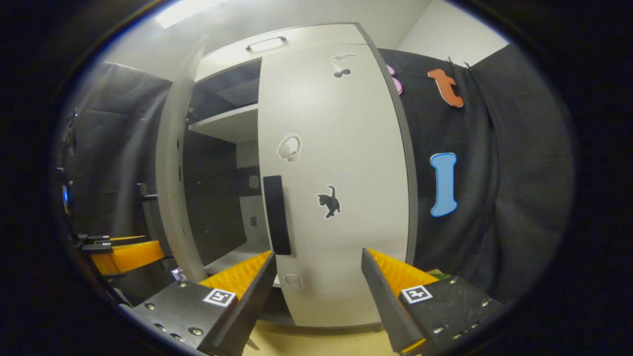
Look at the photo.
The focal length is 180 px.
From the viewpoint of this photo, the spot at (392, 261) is 12.0 cm away.
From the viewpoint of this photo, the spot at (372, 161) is 27.1 cm away.
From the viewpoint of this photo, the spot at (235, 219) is 61.9 cm away.
